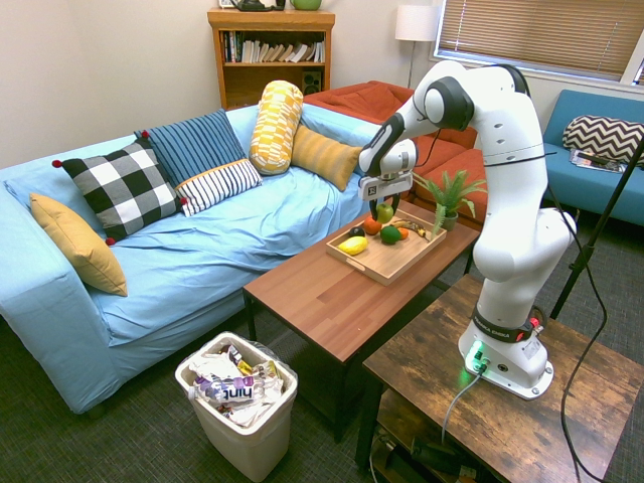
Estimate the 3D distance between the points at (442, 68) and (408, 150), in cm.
31.8
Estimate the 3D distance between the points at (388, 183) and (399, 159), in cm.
18.6
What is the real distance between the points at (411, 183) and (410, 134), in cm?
38.2
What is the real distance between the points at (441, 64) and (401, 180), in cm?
51.9
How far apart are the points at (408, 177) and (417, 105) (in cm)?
42.2
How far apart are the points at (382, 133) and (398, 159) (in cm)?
12.7
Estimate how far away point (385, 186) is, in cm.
135.8
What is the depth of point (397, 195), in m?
1.41
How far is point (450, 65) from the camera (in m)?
0.88
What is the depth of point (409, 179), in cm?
138.2
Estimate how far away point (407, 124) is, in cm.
101.0
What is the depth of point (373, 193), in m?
1.35
